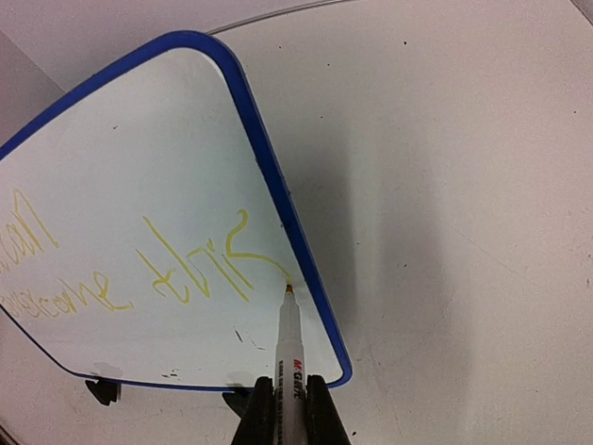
Q: Give me the depth of the spot at (478, 106). Answer in a sentence.
A: The picture puts the spot at (478, 106) at a depth of 276 mm.
Q: Depth estimate for the spot at (223, 77), please. Answer in a sentence.
A: The camera is separated from the spot at (223, 77) by 95 mm.
Q: What's the z-distance of the spot at (430, 252) from the camera? Answer in a sentence.
A: Measured from the camera, the spot at (430, 252) is 236 mm away.
Q: Would you say the spot at (180, 293) is behind the spot at (189, 353), depth-wise, from the camera's view? Reply YES or NO.
A: NO
